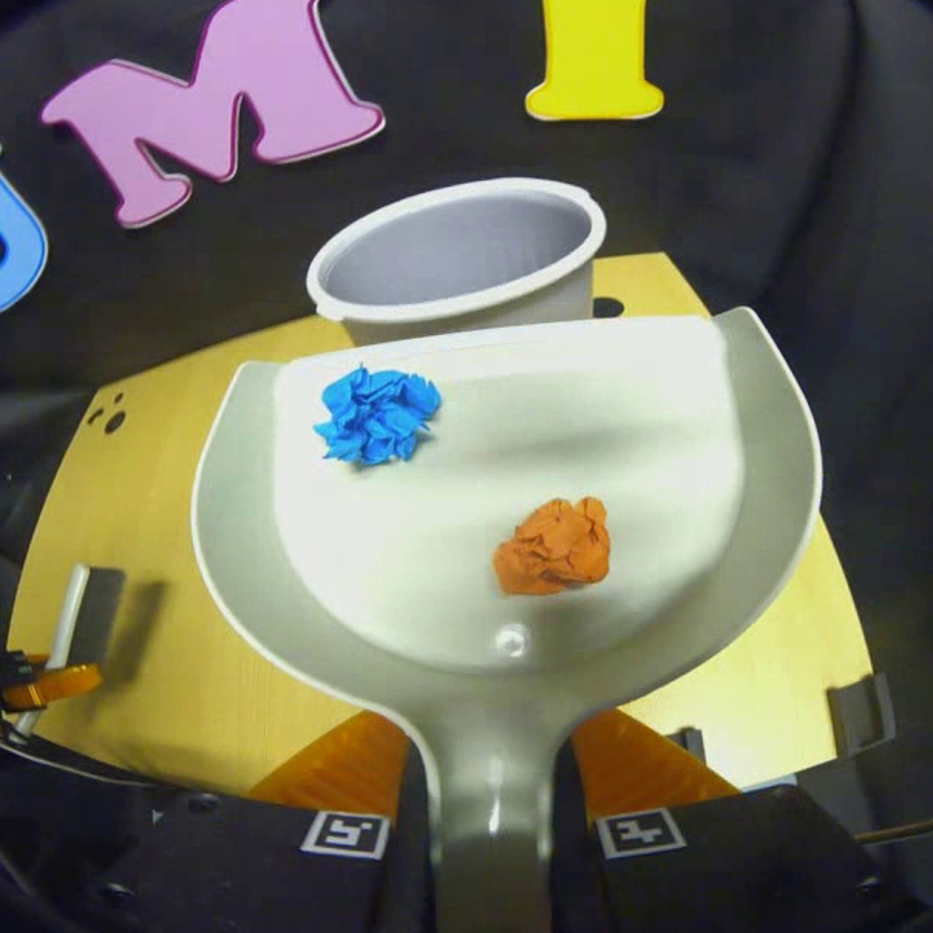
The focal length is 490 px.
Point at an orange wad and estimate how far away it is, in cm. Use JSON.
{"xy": [552, 546], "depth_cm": 15.4}
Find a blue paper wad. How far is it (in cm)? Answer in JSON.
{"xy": [379, 414], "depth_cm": 17.7}
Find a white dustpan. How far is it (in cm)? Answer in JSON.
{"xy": [671, 527], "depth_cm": 15.5}
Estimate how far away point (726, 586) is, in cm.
13.0
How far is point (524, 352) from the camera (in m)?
0.182
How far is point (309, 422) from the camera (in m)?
0.190
